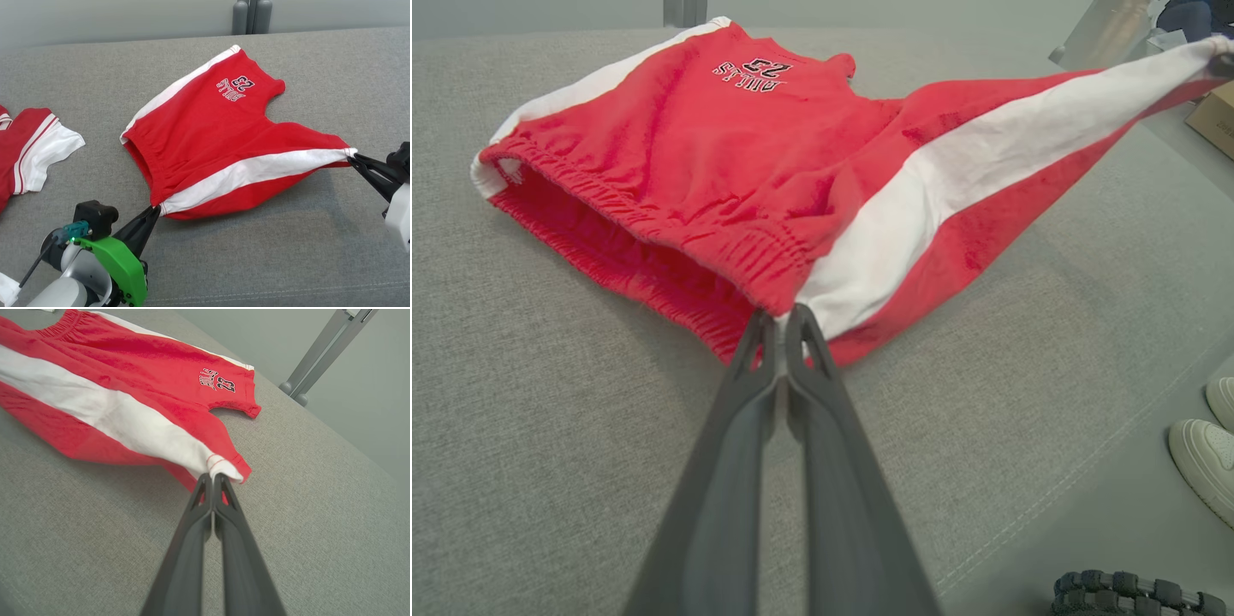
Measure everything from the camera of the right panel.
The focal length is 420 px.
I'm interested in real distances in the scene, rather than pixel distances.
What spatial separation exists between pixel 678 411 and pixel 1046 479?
0.205m

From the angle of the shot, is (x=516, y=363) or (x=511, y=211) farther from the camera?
(x=511, y=211)

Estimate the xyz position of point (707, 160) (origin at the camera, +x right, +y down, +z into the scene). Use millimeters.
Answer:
(-62, -80, 217)

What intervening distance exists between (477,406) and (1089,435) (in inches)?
12.85

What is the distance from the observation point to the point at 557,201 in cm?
19.7

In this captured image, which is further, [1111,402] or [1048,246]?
[1048,246]

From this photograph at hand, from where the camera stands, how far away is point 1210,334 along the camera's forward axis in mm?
370

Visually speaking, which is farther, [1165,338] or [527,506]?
[1165,338]

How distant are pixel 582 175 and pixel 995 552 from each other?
27.4 centimetres

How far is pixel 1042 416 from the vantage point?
0.260 m

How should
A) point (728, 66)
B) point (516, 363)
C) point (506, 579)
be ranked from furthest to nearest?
point (728, 66) → point (516, 363) → point (506, 579)

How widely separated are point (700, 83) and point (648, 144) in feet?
0.346

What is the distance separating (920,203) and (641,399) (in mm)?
144

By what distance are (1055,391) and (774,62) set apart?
0.328m

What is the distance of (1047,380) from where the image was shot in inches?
10.69

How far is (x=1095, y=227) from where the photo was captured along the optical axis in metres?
0.370

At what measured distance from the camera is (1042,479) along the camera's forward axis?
9.69 inches

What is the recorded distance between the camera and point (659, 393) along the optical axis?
0.179 m

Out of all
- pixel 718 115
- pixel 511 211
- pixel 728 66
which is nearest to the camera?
pixel 511 211

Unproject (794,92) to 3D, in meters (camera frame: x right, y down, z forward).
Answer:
(-0.021, -0.170, 0.320)

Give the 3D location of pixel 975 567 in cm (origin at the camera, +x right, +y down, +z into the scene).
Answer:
(7.3, 12.6, 21.2)

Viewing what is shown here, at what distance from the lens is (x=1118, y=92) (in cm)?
20.8

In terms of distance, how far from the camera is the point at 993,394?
25.0 cm
